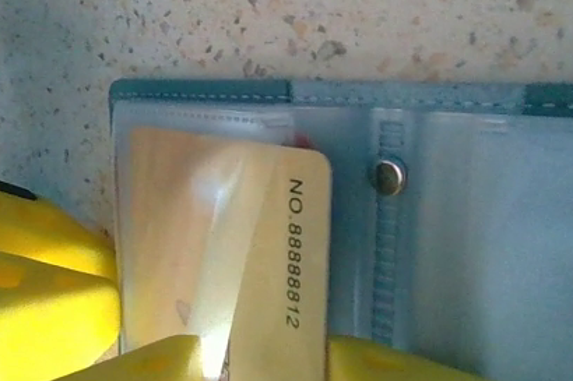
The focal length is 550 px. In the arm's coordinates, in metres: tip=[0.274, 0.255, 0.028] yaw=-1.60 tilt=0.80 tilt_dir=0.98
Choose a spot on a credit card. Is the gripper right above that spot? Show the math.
Credit card: pixel (281, 281)
Going straight down, the gripper lands at: (276, 355)
Offset right in the image ≈ 0.002 m
Offset up in the image ≈ 0.013 m
Image right, in the arm's axes = (cos(yaw), sin(yaw)) = (cos(-1.60), sin(-1.60)) = (-0.029, -1.000)
Image up, in the arm's axes = (-sin(yaw), cos(yaw)) = (1.000, -0.029)
Move = offset right × image right + offset up × image up = 0.002 × (-0.029, -1.000) + 0.013 × (1.000, -0.029) = (0.013, -0.002) m
New position = tip + move = (0.274, 0.255) + (0.013, -0.002) = (0.287, 0.253) m
Length of the move = √(0.013² + (-0.002)²) = 0.013 m
Lined up (within 0.02 m)? 0.013 < 0.02, so yes
